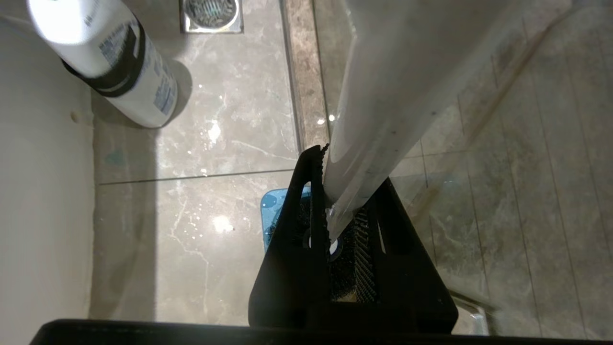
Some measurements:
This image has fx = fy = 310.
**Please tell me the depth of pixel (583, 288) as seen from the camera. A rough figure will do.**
524 millimeters

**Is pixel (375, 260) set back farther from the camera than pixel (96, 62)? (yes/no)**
no

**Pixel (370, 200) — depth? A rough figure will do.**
97 millimeters

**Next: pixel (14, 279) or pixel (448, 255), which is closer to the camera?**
pixel (14, 279)

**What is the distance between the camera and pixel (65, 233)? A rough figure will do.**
380 millimeters

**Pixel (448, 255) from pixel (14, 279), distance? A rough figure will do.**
562 millimeters

